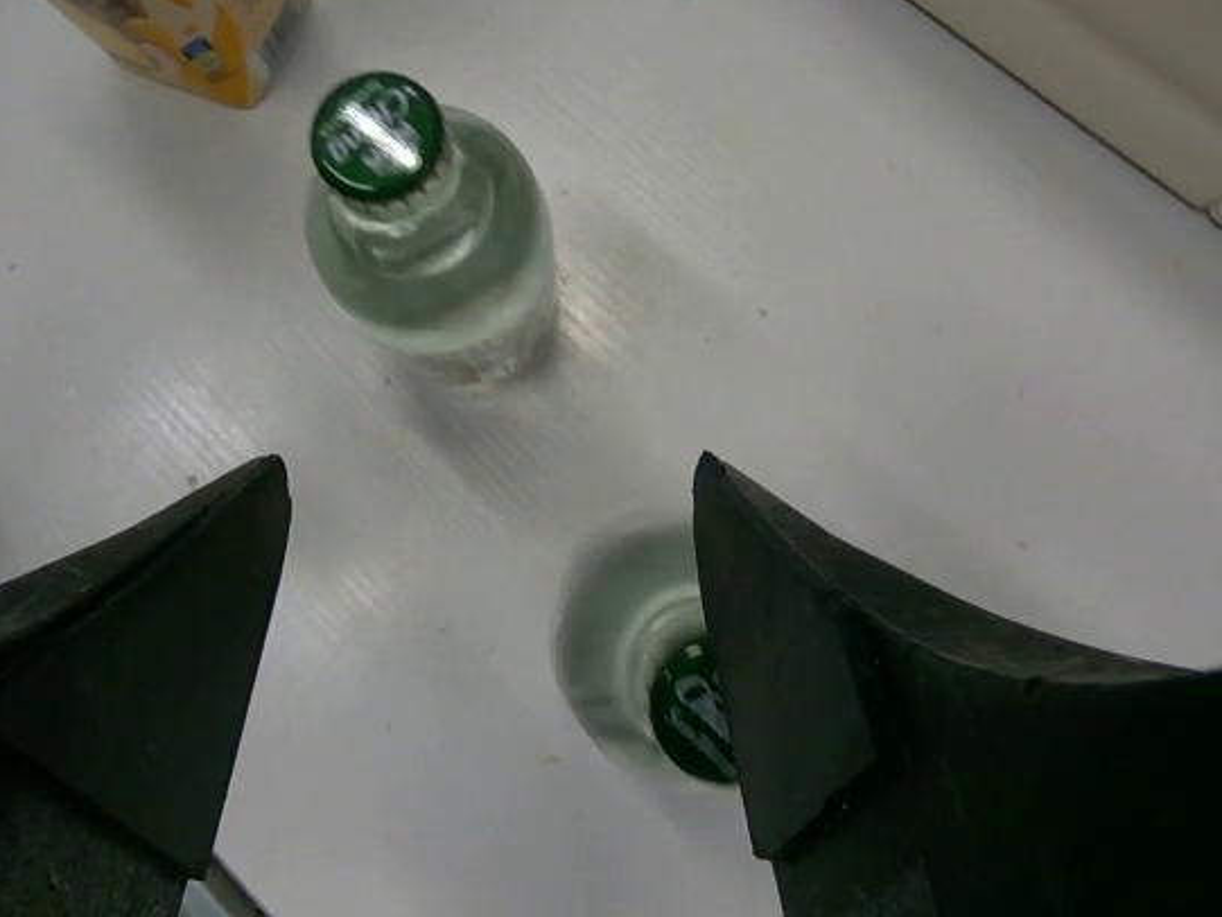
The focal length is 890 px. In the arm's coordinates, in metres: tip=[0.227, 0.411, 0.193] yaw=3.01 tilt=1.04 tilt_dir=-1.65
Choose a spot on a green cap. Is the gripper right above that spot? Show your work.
Green cap: at (376, 138)
Going straight down, the gripper lands at: (547, 499)
Gap right in the image ≈ -0.023 m
Gap up in the image ≈ 0.066 m
Image right, in the arm's axes = (cos(yaw), sin(yaw)) = (cos(3.01), sin(3.01)) = (-0.991, 0.131)
Image up, in the arm's axes = (-sin(yaw), cos(yaw)) = (-0.131, -0.991)
Move = gap right × image right + gap up × image up = -0.023 × (-0.991, 0.131) + 0.066 × (-0.131, -0.991) = (0.014, -0.068) m
Goal = tip + move = (0.227, 0.411) + (0.014, -0.068) = (0.241, 0.343) m
Distance to move = √(0.014² + (-0.068)²) = 0.069 m
Lined up (within 0.02 m)? 0.069 ≥ 0.02, so no
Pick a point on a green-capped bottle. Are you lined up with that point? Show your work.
Green-capped bottle: at (432, 245)
Going straight down, the gripper lands at: (547, 499)
Gap right in the image ≈ -0.017 m
Gap up in the image ≈ 0.052 m
Image right, in the arm's axes = (cos(yaw), sin(yaw)) = (cos(3.01), sin(3.01)) = (-0.991, 0.131)
Image up, in the arm's axes = (-sin(yaw), cos(yaw)) = (-0.131, -0.991)
Move = gap right × image right + gap up × image up = -0.017 × (-0.991, 0.131) + 0.052 × (-0.131, -0.991) = (0.010, -0.054) m
Goal = tip + move = (0.227, 0.411) + (0.010, -0.054) = (0.237, 0.357) m
Distance to move = √(0.010² + (-0.054)²) = 0.055 m
Lined up (within 0.02 m)? 0.055 ≥ 0.02, so no
